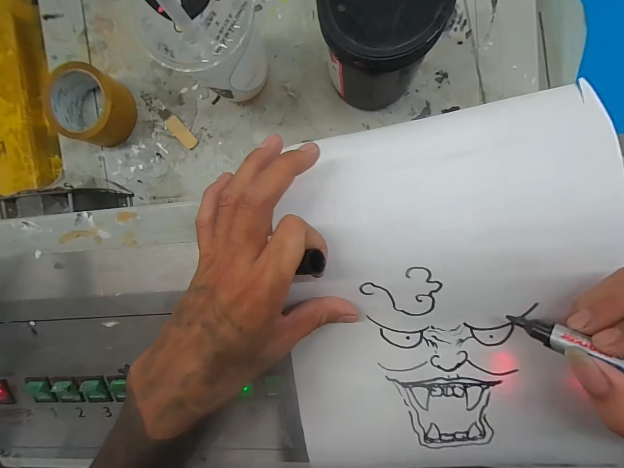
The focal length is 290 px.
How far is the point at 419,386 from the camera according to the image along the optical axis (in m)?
0.231

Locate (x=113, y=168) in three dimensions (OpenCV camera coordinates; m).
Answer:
(-0.303, -0.100, 0.434)

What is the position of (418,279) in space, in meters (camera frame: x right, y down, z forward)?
(0.079, 0.035, 0.216)

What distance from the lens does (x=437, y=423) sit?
230 millimetres

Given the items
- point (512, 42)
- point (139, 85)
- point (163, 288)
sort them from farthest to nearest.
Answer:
point (139, 85) → point (512, 42) → point (163, 288)

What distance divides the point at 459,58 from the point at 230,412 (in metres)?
0.514

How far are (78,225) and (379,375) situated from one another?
283 millimetres

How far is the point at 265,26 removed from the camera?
0.393m

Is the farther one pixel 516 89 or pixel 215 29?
pixel 516 89

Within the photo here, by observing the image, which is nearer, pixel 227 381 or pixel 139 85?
pixel 227 381

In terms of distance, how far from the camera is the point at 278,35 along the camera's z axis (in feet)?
1.290

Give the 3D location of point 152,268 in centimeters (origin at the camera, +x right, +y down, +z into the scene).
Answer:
(-13.3, 2.9, 23.7)

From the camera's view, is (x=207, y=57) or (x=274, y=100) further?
(x=274, y=100)

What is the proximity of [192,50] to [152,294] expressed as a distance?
0.225 m

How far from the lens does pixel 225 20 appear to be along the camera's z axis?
25.8 cm

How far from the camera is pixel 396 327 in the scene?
0.229m

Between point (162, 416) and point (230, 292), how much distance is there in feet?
0.282

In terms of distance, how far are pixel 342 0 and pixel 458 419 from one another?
1.181 feet

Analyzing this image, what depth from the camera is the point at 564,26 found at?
1.535ft

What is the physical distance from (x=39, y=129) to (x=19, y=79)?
0.348 ft

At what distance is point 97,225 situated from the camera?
243 millimetres

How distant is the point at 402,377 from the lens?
23.2cm

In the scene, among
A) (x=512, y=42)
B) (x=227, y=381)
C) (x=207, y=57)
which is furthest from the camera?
(x=512, y=42)
